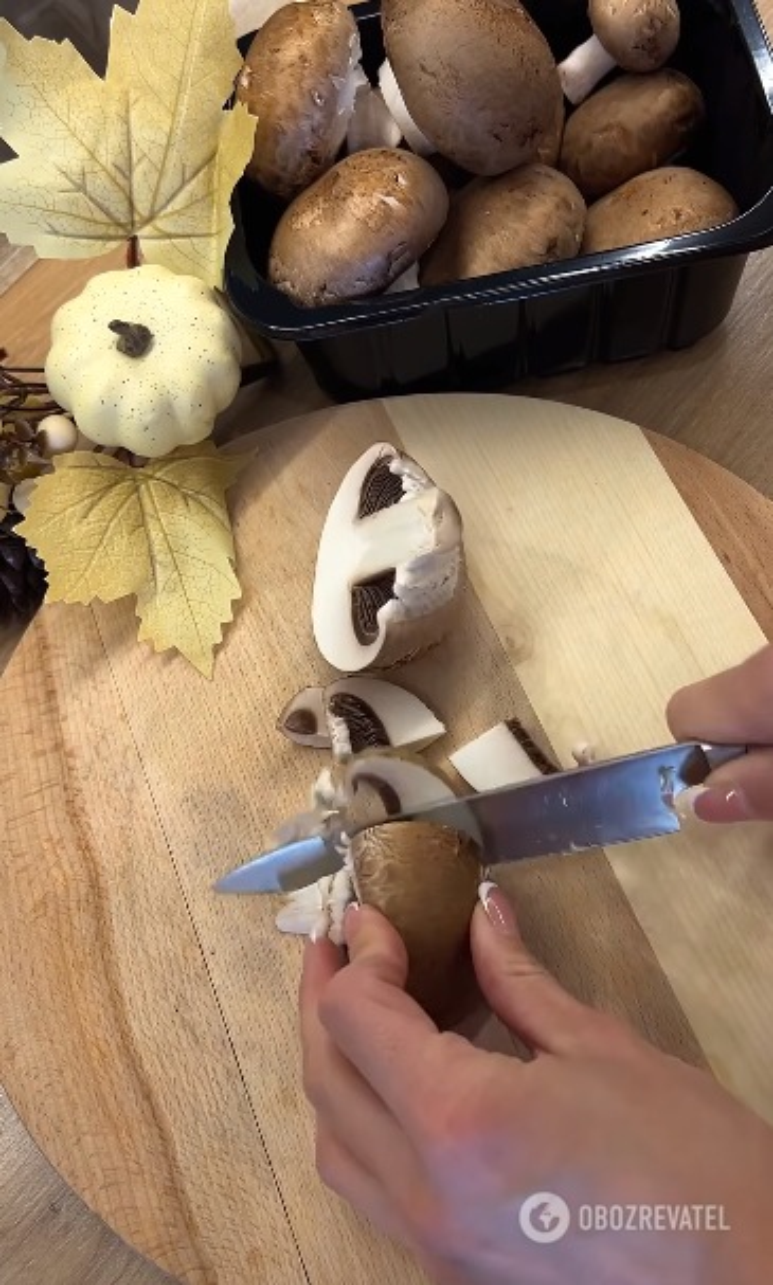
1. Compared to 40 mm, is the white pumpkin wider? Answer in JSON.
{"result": true}
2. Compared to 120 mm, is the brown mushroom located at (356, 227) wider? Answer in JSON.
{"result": false}
